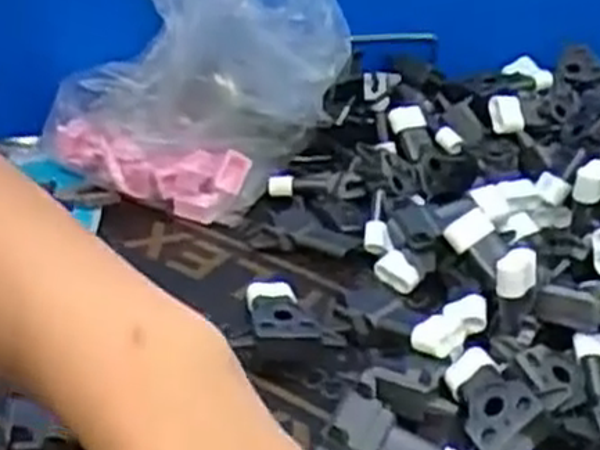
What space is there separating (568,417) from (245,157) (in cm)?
25.6

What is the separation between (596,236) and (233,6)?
0.24 m

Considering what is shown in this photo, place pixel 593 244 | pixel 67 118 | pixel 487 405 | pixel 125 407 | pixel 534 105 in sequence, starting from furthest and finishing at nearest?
1. pixel 534 105
2. pixel 67 118
3. pixel 593 244
4. pixel 487 405
5. pixel 125 407

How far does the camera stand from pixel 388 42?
2.339ft

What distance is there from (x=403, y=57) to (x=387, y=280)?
0.720 feet

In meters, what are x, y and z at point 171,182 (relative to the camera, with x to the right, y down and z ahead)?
(-0.081, -0.027, 0.580)

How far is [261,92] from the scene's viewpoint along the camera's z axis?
589 millimetres

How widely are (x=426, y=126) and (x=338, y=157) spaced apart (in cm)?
6.6

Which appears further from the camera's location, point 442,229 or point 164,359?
point 442,229

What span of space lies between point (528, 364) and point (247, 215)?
214mm

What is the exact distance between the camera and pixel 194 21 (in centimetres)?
54.7

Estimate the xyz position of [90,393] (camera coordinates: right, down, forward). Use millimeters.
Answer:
(-59, 48, 263)

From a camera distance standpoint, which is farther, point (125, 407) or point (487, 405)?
point (487, 405)

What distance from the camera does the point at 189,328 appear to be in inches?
11.09

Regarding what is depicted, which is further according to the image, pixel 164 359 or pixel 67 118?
pixel 67 118

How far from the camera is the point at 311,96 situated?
59.3 centimetres

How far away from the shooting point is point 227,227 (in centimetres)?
57.9

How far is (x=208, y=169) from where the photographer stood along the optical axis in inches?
23.00

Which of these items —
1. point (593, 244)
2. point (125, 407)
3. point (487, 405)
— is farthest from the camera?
point (593, 244)

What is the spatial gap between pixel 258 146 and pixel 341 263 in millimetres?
101

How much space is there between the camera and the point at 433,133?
26.20 inches

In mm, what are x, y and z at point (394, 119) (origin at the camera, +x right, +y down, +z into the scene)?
(65, -73, 651)

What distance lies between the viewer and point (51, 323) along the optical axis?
273 mm
